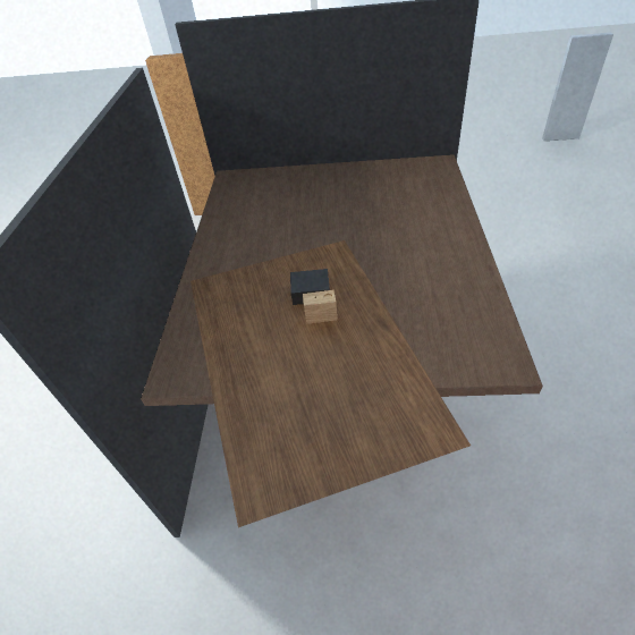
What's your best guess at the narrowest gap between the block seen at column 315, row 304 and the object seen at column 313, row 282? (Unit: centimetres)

2.3 centimetres

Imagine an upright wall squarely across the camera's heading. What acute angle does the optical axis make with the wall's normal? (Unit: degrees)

46°

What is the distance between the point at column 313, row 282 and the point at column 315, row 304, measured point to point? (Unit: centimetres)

9.2 centimetres

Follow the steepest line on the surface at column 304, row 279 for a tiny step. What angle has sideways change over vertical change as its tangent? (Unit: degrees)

90°

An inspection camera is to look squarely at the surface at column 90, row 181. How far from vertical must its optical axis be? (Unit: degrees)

90°

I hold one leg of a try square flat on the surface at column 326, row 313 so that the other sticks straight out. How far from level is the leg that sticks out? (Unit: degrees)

0°

